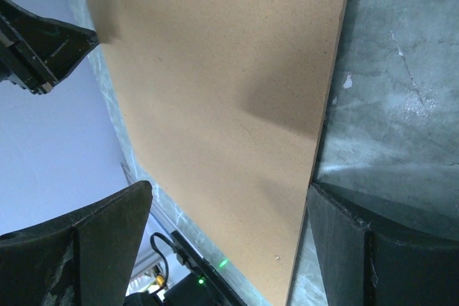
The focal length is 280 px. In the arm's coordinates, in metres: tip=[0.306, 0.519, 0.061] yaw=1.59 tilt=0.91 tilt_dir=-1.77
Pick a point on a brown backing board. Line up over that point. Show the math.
Brown backing board: at (220, 64)
Spot straight below the gripper: (277, 158)
Gap right in the image ≈ -0.051 m
Gap up in the image ≈ 0.043 m
Image right, in the arm's axes = (cos(yaw), sin(yaw)) = (cos(1.59), sin(1.59)) = (-0.019, 1.000)
Image up, in the arm's axes = (-sin(yaw), cos(yaw)) = (-1.000, -0.019)
Move = gap right × image right + gap up × image up = -0.051 × (-0.019, 1.000) + 0.043 × (-1.000, -0.019) = (-0.042, -0.052) m
Goal = tip + move = (0.306, 0.519) + (-0.042, -0.052) = (0.264, 0.467) m
Distance to move = √((-0.042)² + (-0.052)²) = 0.067 m
Already lined up (within 0.02 m)? 0.067 ≥ 0.02, so no
